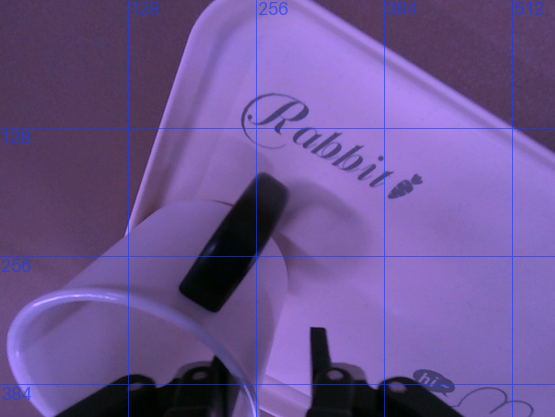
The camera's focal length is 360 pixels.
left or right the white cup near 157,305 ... left
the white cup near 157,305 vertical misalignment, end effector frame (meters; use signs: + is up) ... 0.04
